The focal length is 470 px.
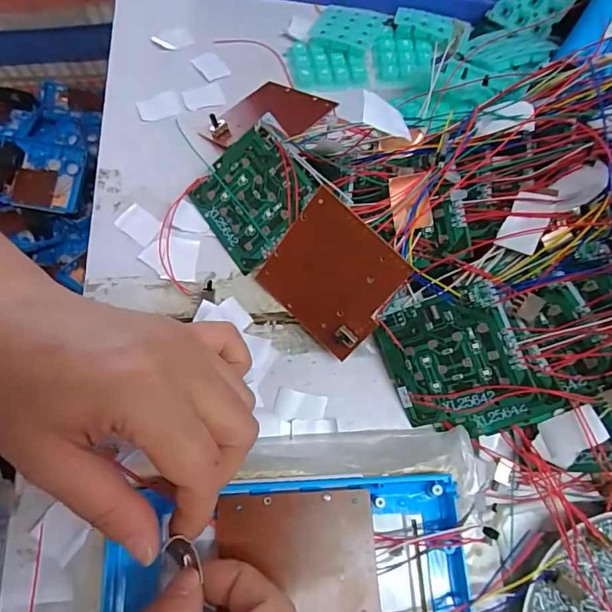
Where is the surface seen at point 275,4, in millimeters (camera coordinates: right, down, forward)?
(-26, -258, 405)

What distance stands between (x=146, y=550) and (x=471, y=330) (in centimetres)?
18.7

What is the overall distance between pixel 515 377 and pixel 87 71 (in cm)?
116.4

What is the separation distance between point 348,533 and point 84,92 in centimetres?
118.4

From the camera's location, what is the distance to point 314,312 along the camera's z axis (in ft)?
0.920

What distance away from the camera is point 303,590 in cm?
21.4

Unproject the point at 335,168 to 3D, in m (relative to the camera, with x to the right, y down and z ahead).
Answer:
(0.018, -0.085, 0.293)

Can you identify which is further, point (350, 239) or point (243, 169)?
point (243, 169)

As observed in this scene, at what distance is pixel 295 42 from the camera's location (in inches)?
14.98

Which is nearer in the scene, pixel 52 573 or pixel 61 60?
pixel 52 573

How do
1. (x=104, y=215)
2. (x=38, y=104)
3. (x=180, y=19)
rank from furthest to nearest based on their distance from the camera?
(x=38, y=104) > (x=180, y=19) > (x=104, y=215)

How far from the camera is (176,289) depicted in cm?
28.8

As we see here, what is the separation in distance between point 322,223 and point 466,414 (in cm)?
13.4

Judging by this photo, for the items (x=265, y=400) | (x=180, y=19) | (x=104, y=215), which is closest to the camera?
(x=265, y=400)

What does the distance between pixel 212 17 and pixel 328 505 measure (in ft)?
1.265

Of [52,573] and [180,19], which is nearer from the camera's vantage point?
[52,573]

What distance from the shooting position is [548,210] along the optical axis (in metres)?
0.230

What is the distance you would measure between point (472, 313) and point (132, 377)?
0.577ft

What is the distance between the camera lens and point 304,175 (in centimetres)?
28.9

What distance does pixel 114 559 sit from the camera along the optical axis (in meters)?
0.213

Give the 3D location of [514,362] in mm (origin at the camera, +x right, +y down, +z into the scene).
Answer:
(109, 29, 247)

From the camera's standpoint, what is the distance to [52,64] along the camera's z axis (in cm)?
104.4

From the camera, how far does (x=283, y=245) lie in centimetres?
27.7
